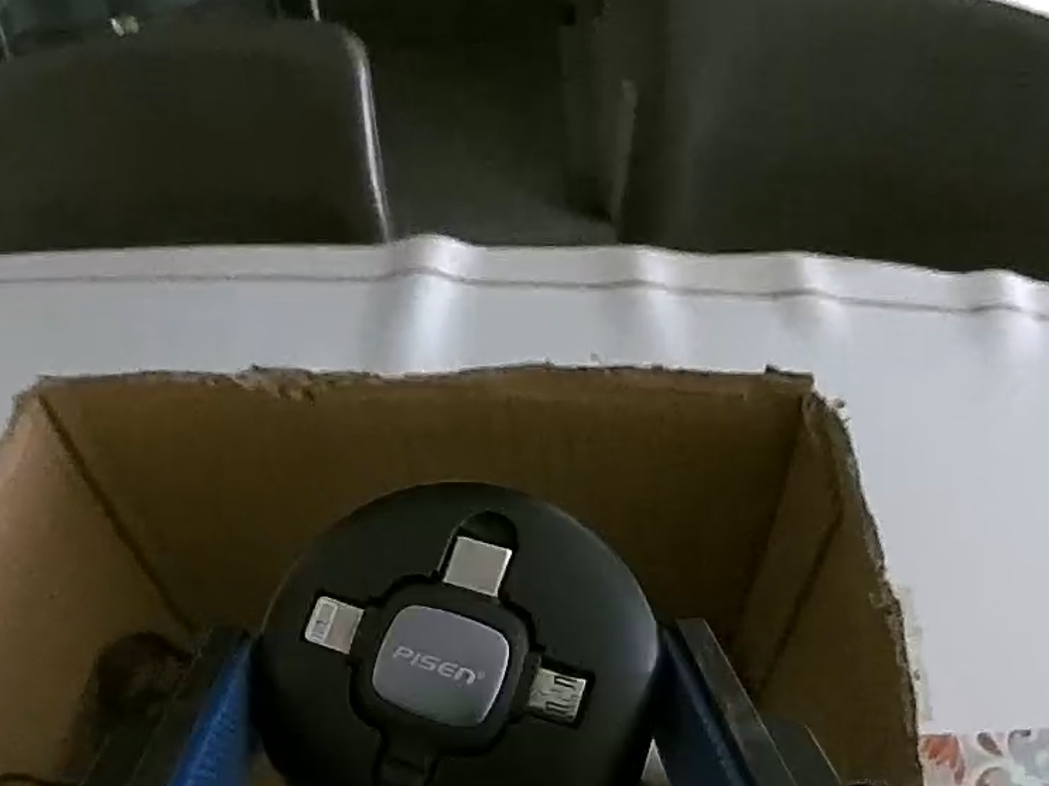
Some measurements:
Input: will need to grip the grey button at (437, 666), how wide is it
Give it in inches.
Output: 0.6
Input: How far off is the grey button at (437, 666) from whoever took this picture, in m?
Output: 0.101
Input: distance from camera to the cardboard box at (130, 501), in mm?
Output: 285
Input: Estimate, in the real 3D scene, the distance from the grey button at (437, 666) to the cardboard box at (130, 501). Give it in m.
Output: 0.214
